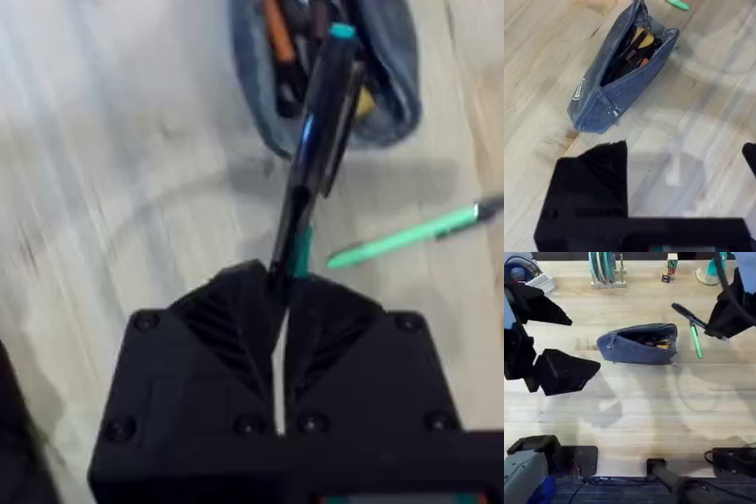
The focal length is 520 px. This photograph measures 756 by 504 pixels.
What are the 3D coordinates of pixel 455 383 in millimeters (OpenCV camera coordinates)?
(161, 105, 406)

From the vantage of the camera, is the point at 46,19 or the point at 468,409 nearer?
the point at 46,19

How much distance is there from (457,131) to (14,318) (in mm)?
359

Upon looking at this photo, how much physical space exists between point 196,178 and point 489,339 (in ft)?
0.840

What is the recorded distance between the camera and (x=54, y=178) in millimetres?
383

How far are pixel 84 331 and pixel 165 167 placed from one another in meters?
0.143

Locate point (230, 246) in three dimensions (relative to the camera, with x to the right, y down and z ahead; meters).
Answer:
(-0.016, -0.004, 0.389)

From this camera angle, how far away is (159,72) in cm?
36.2

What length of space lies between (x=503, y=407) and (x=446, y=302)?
10.3 cm

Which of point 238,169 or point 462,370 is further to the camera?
point 462,370

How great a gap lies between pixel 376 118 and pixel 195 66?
0.429 ft

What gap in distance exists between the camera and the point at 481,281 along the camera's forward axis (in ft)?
1.268

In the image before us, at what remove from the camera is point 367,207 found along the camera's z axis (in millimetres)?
378

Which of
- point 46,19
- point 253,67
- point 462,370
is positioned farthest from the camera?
point 462,370

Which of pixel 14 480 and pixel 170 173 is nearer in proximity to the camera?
pixel 170 173

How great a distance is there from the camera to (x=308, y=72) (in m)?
0.329

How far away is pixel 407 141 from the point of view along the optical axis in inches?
14.36

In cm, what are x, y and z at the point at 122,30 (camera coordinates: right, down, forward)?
(-8.8, -15.2, 35.7)

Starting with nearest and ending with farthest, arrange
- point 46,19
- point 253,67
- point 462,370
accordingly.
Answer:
point 253,67 → point 46,19 → point 462,370

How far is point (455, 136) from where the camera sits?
0.363 m

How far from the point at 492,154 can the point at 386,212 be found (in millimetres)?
85

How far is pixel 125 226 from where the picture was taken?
1.277ft

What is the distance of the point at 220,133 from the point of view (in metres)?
0.370
